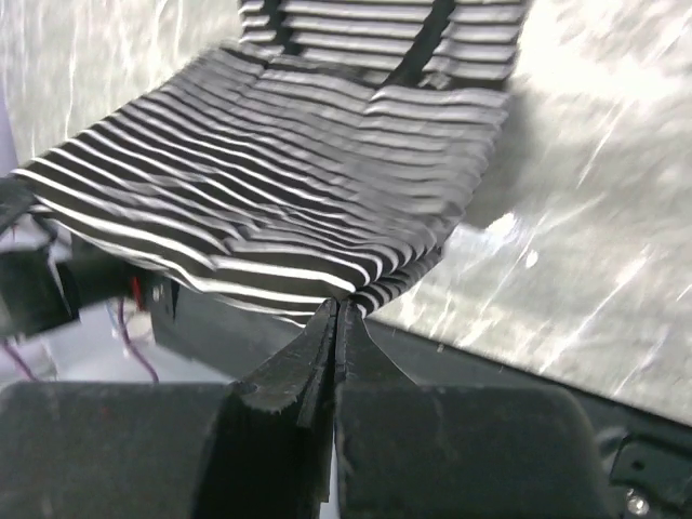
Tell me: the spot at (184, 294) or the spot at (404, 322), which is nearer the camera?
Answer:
The spot at (404, 322).
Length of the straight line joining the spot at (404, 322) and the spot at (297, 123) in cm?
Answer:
15.8 centimetres.
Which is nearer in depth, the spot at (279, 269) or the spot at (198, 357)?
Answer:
The spot at (279, 269).
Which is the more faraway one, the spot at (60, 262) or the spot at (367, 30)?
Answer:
The spot at (60, 262).
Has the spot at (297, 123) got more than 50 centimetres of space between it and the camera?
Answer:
No.
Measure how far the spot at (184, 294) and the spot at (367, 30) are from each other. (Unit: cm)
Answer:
31.9 centimetres.
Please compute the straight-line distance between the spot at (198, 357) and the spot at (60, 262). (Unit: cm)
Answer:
17.4 centimetres.
